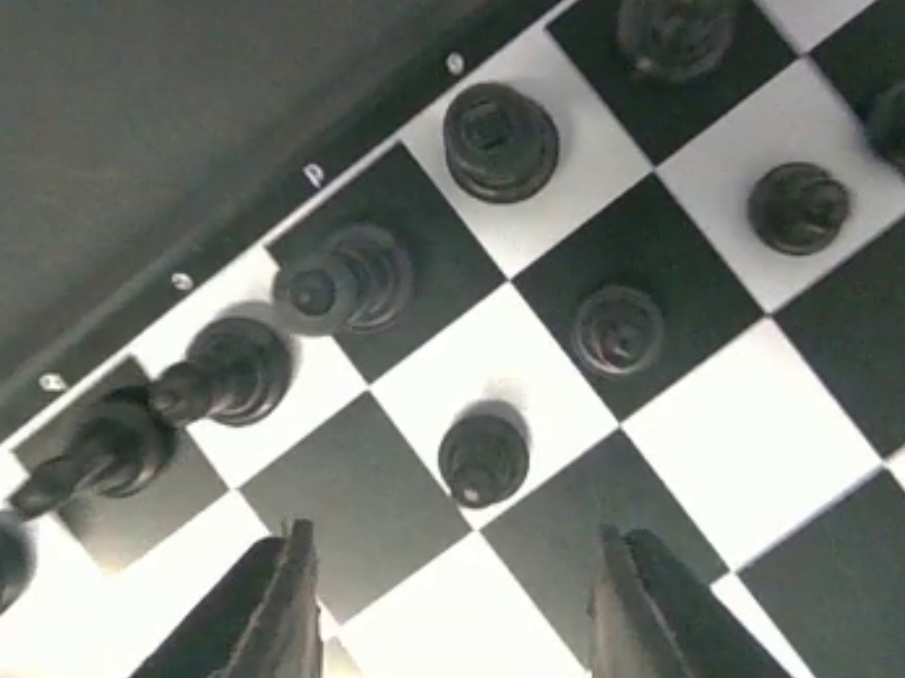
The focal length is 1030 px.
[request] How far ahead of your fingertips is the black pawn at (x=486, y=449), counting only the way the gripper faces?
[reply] Around 6.9 cm forward.
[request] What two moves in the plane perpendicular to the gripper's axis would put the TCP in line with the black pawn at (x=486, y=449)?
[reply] It's 0.6 cm right and 3.8 cm down.
